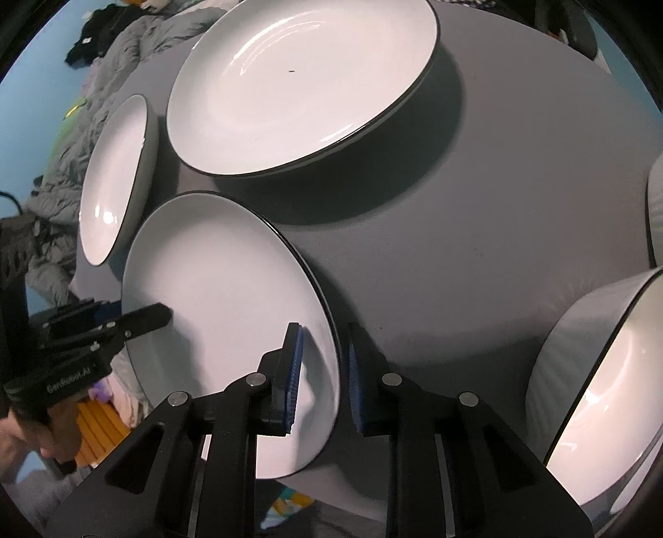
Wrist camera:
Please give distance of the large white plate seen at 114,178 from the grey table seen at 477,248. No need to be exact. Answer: roughly 0.32 m
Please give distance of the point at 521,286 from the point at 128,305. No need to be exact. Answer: roughly 0.25 m
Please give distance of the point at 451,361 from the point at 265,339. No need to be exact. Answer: roughly 0.09 m
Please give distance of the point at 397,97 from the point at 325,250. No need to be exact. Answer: roughly 0.08 m
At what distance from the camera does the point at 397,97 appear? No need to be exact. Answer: roughly 0.08 m
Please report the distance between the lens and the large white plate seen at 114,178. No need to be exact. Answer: roughly 0.20 m
